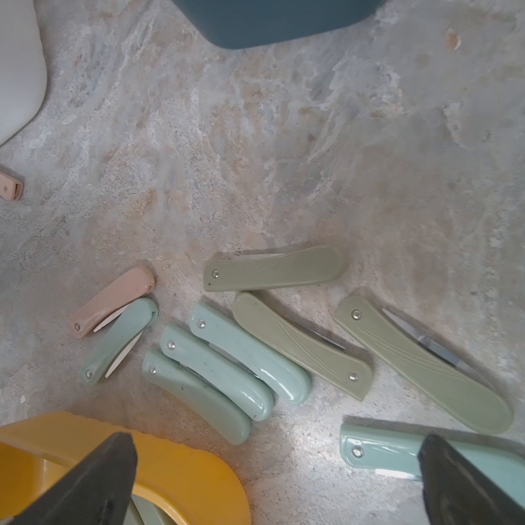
Relative to the hand, does the teal knife seen at (214, 327) fall on the left or right?
A: left
B: right
A
Relative to the hand, does the olive-green knife seen at (462, 396) fall on the left or right?
A: right
B: left
A
Distance of the olive-green knife seen at (462, 396) from the lens?
A: 33.9 centimetres
B: 3.2 centimetres
C: 7.0 centimetres
D: 15.4 centimetres
D
How far must I push the gripper forward so the fingertips line up with the teal knife seen at (214, 327)?
A: 10.9 centimetres
B: 21.4 centimetres
C: 41.7 centimetres
A
